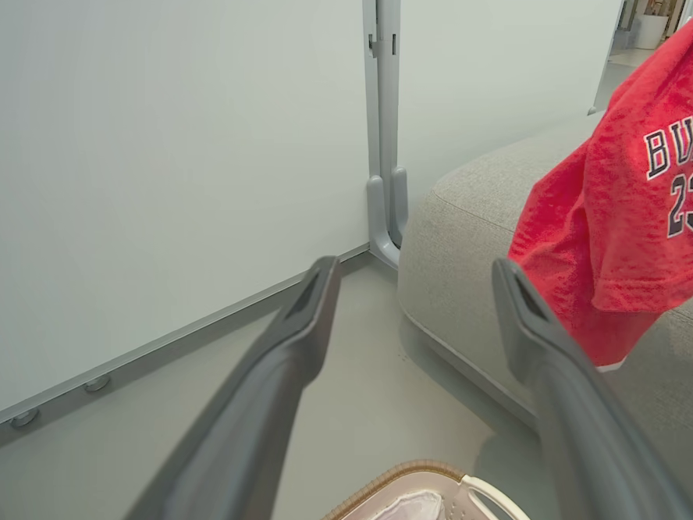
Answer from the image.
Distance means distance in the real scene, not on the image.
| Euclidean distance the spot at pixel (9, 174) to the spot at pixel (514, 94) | 97 cm |
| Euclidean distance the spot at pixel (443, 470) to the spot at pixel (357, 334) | 36 cm |
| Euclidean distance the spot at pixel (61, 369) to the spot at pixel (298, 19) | 60 cm |
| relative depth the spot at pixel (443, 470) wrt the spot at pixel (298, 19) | -17 cm |
